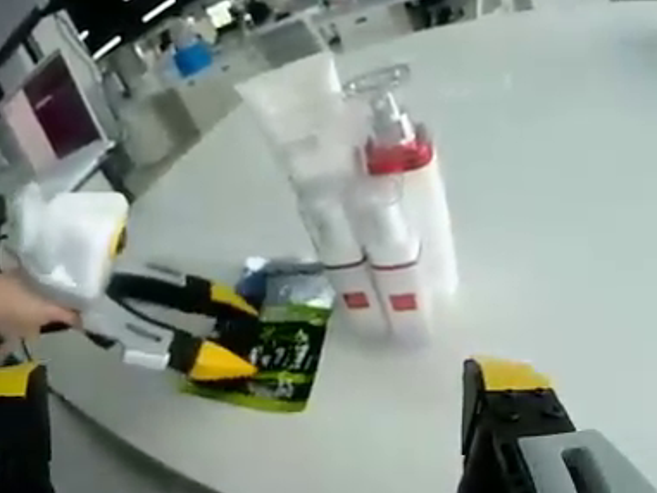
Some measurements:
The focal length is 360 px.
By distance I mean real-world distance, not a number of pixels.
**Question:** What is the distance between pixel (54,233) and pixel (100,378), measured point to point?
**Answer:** My estimate is 22.0 cm.

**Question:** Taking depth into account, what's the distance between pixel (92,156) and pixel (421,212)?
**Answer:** Somewhere around 67.3 cm.

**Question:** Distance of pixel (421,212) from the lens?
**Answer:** 20.3 cm, roughly.

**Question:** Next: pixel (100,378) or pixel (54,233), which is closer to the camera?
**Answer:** Going with pixel (54,233).

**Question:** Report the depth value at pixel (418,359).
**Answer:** 23.7 cm from the camera.

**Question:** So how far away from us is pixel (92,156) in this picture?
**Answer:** Roughly 60.2 cm.

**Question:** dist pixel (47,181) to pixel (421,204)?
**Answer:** It's about 77.7 cm.

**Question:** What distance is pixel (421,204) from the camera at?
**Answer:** Its depth is about 20.0 cm.

